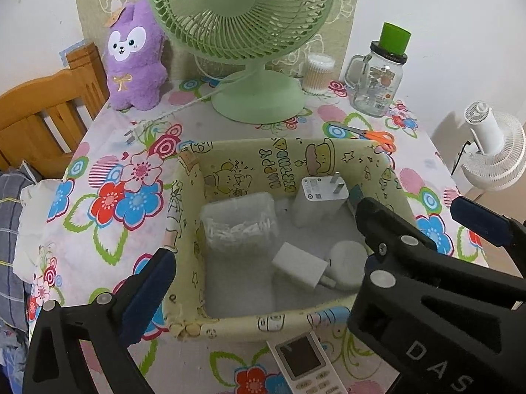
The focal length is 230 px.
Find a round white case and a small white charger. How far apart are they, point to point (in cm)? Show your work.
Round white case: at (347, 261), depth ≈ 21.0 cm
Small white charger: at (298, 266), depth ≈ 19.0 cm
Difference in the image plane ≈ 5.4 cm
Depth difference = 21.0 − 19.0 = 2.0 cm
Distance = √(difference in the image plane² + depth difference²) = √(5.4² + 2.0²) = 5.8 cm
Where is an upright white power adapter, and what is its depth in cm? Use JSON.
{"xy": [320, 200], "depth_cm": 20.9}
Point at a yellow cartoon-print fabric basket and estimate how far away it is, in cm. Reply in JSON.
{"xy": [228, 328], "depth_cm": 11.1}
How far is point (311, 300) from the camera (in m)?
0.206
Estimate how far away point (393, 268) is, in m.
0.061
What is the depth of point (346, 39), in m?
0.403
